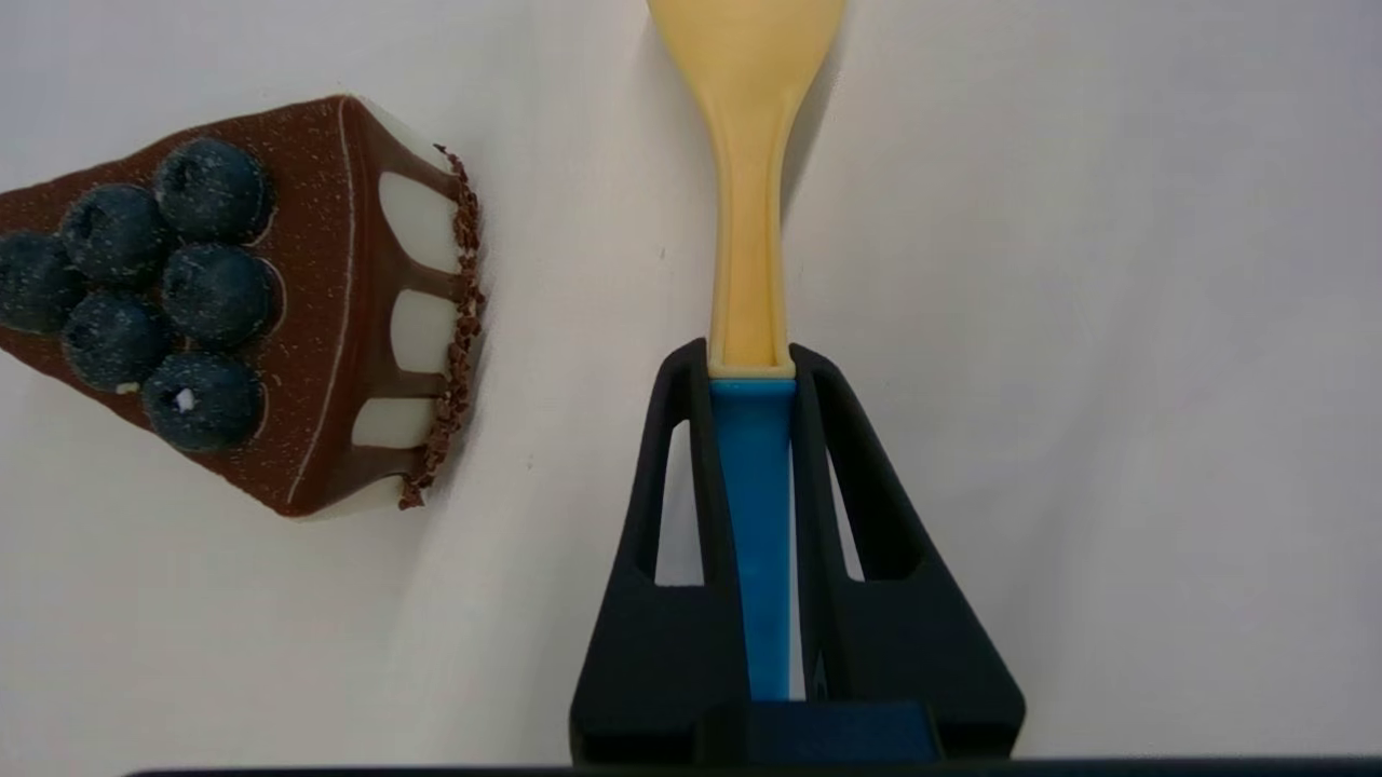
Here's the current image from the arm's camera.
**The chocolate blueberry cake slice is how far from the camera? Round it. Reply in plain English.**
Depth: 11 cm.

